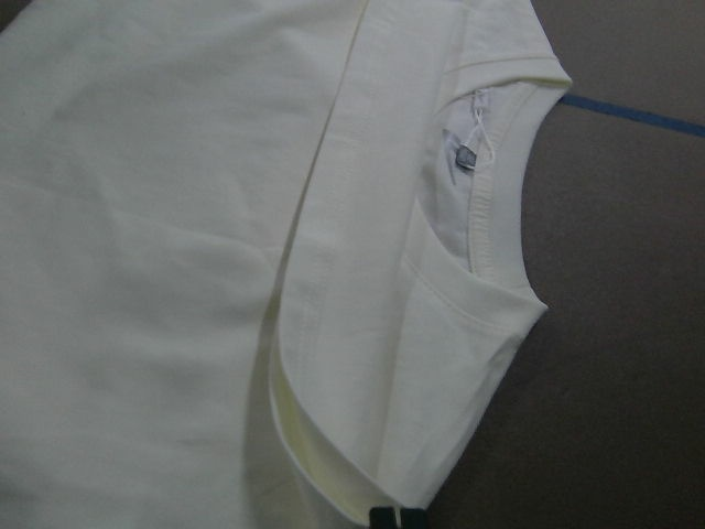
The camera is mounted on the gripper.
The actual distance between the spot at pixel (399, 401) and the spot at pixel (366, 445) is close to 2.3 centimeters.
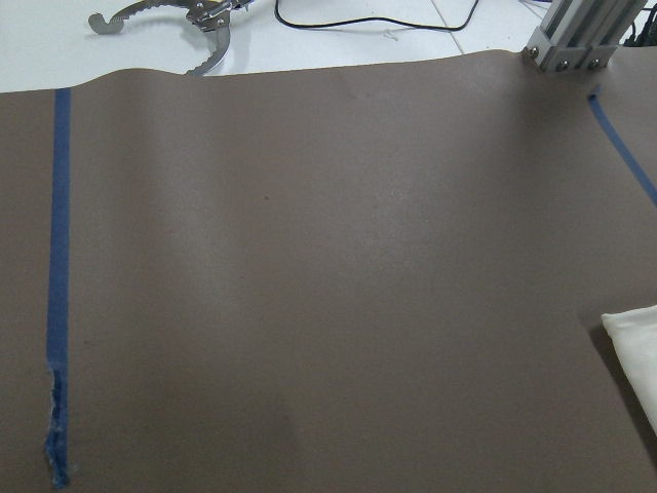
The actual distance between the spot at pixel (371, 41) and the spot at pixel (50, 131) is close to 38.9 centimeters.
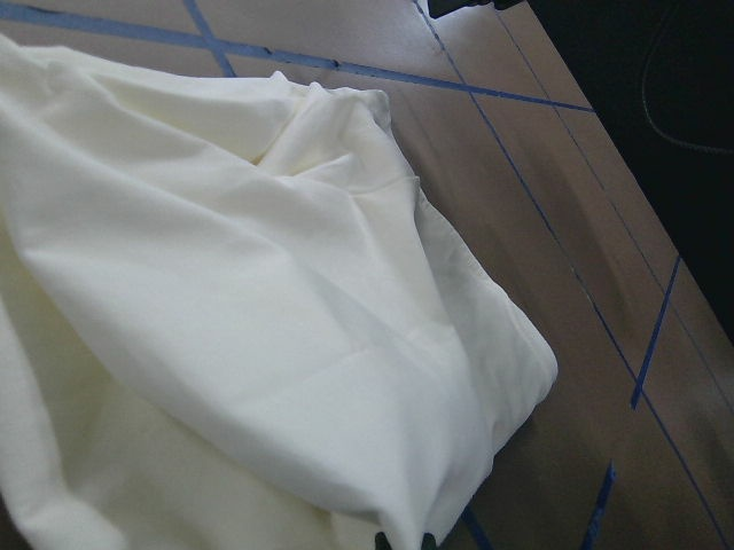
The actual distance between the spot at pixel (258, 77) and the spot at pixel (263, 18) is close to 6.8 centimeters.
